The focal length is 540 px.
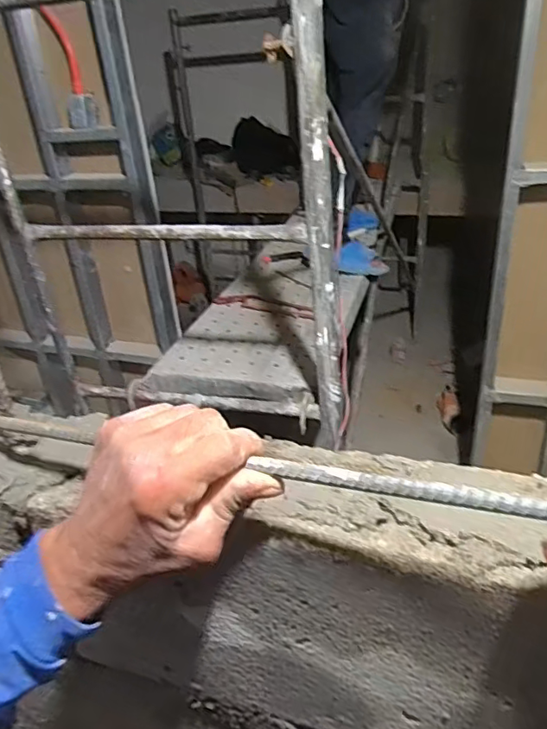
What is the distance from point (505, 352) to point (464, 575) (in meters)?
1.308

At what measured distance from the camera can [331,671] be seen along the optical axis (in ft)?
1.232

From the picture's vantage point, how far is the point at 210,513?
0.299 meters

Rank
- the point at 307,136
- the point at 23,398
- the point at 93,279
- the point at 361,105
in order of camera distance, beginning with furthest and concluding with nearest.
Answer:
the point at 23,398 → the point at 93,279 → the point at 361,105 → the point at 307,136

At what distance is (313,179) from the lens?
0.823 m

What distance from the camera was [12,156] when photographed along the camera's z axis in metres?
1.832

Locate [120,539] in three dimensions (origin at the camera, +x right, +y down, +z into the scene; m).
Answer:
(-0.078, 0.089, 0.284)

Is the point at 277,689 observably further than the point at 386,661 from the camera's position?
Yes

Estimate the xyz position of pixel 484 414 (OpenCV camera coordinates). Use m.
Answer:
(0.615, 0.143, 1.587)

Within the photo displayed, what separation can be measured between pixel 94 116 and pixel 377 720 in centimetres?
167.4

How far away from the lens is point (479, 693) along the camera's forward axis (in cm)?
34.2

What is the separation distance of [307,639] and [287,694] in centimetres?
7.2

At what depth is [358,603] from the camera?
33.5cm

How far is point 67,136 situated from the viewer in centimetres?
164.7

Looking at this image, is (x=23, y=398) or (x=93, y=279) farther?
(x=23, y=398)

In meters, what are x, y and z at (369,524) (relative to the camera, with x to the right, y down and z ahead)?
(0.058, 0.096, 0.335)

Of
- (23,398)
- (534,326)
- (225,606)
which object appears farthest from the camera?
(23,398)

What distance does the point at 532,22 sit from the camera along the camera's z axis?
1070 mm

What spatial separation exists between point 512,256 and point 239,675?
4.020 ft

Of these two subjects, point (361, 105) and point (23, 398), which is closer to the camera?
point (361, 105)

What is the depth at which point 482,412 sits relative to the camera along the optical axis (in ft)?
5.220

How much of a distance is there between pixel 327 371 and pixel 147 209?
93.5 centimetres

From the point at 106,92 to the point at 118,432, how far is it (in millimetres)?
1566
